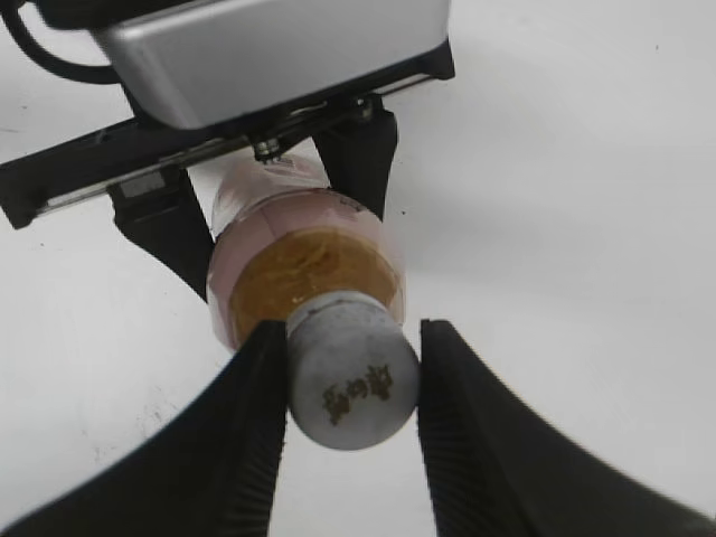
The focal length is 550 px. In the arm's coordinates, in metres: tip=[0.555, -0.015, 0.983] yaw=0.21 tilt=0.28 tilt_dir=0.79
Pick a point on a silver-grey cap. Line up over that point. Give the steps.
Silver-grey cap: at (352, 385)
Where the gripper would land: (355, 363)
Offset right in the picture ~ -0.005 m
Offset up in the picture ~ 0.004 m
Picture right, in the arm's axes = (cos(yaw), sin(yaw)) = (cos(0.21), sin(0.21)) = (0.978, 0.208)
Picture up, in the arm's axes = (-sin(yaw), cos(yaw)) = (-0.208, 0.978)
Move = offset right * picture right + offset up * picture up = -0.005 * (0.978, 0.208) + 0.004 * (-0.208, 0.978) = (-0.006, 0.003) m
Goal = tip + move = (0.555, -0.015) + (-0.006, 0.003) = (0.549, -0.012) m
Distance to move = sqrt((-0.006)**2 + 0.003**2) = 0.007 m
Already lined up (within 0.02 m)? 0.007 < 0.02, so yes
